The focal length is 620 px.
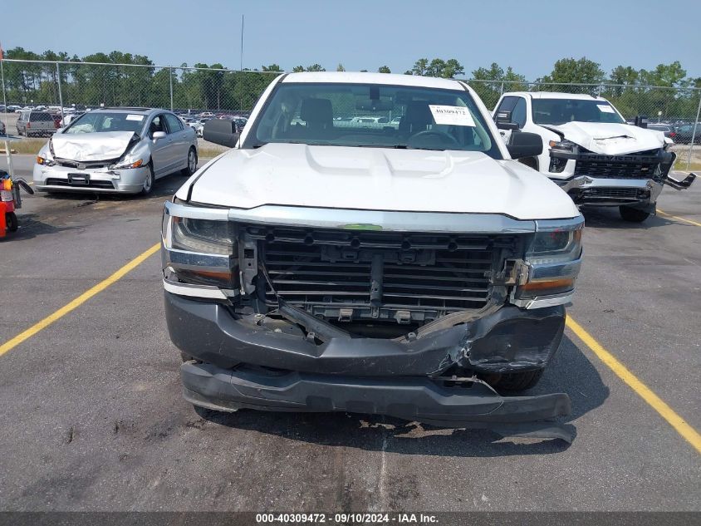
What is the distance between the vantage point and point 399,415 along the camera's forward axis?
113 inches

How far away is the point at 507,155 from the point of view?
4.23m

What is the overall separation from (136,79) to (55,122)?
4608 millimetres

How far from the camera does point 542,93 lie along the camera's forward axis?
11357mm

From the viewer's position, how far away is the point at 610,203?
30.0ft

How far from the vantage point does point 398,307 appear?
117 inches

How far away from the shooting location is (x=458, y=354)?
2828 millimetres

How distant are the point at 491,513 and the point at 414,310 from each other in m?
0.98

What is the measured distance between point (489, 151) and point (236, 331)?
231 centimetres

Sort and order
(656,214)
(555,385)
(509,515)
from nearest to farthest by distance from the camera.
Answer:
(509,515) < (555,385) < (656,214)

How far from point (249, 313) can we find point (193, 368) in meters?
0.39

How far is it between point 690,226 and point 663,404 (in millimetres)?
7348

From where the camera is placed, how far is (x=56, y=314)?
16.7ft

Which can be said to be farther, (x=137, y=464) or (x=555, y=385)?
(x=555, y=385)

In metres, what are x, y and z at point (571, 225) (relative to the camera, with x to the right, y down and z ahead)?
(1.05, -0.18, 2.93)

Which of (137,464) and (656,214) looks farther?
(656,214)

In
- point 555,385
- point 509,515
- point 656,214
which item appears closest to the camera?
point 509,515

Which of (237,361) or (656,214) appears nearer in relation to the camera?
(237,361)

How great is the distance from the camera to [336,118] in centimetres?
446

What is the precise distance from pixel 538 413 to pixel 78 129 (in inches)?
412

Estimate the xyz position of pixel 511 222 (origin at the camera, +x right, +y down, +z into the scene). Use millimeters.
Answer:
(733, -186, 2810)

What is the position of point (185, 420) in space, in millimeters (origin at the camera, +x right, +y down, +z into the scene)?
(-930, 886, 3479)

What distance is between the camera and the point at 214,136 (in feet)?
16.0
